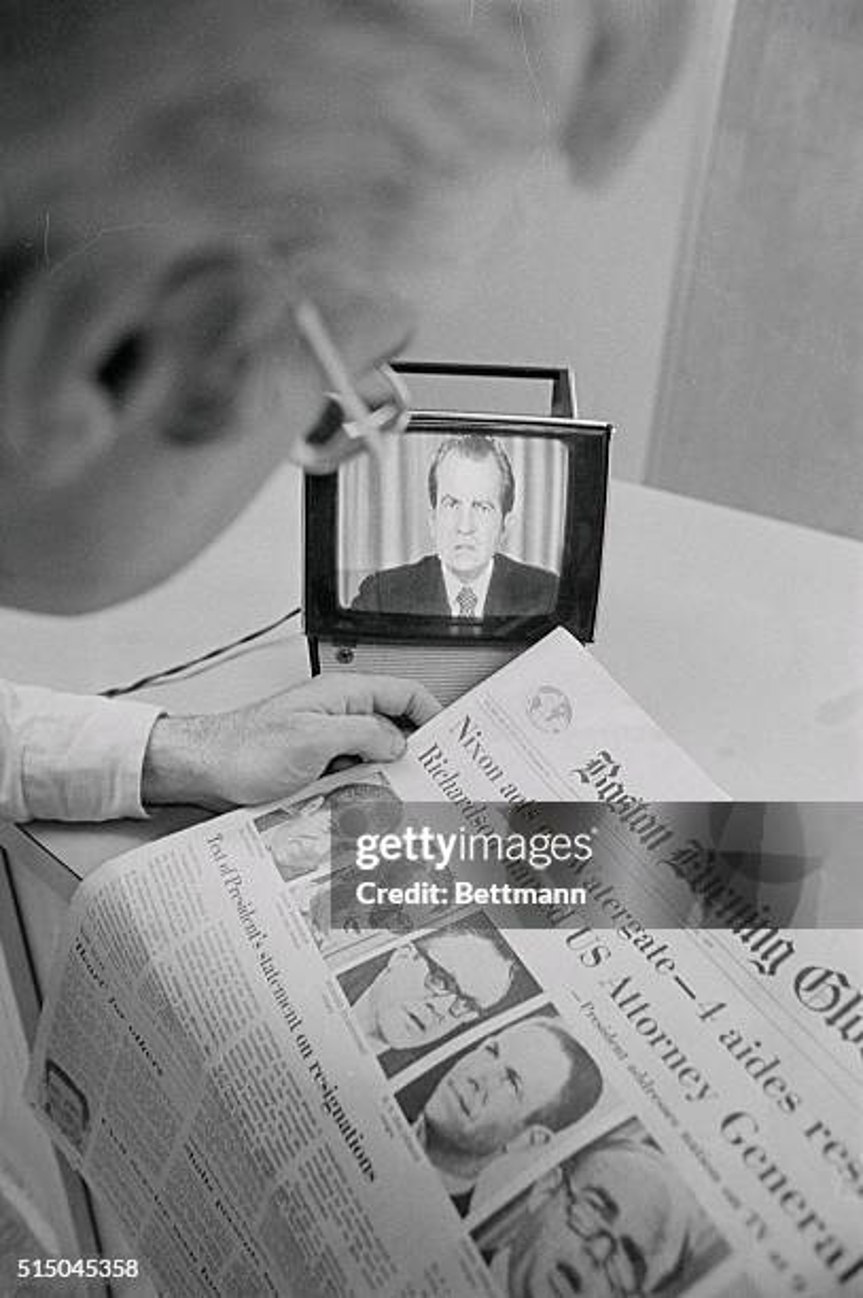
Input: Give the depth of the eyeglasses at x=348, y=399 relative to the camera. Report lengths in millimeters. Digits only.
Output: 765
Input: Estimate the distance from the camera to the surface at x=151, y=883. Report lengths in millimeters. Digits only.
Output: 786
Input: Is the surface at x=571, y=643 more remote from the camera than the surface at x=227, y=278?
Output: Yes
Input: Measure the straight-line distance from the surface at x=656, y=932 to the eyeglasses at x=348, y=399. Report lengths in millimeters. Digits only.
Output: 238
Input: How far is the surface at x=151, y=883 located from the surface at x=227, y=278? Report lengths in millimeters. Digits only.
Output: 240
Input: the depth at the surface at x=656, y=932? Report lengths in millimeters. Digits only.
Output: 761
